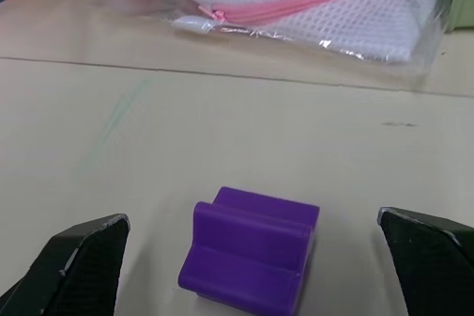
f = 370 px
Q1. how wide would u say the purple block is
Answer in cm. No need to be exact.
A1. Probably around 3 cm.

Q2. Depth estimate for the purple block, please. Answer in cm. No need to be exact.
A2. I'd say 9 cm.

